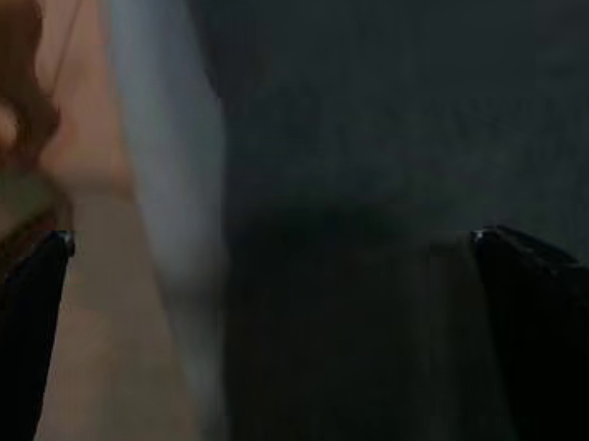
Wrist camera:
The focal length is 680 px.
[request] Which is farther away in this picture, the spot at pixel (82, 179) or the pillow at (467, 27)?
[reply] The spot at pixel (82, 179) is more distant.
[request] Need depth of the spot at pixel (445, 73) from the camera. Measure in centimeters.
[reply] It's roughly 14.5 centimeters from the lens.
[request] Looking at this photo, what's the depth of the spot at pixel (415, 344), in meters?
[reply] Roughly 0.118 meters.
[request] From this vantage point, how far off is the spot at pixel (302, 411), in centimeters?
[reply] Estimated at 11.8 centimeters.
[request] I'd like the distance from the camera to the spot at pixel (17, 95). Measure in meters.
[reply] I'd estimate 0.698 meters.
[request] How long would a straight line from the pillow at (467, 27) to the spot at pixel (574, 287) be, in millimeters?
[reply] It's about 78 millimeters.
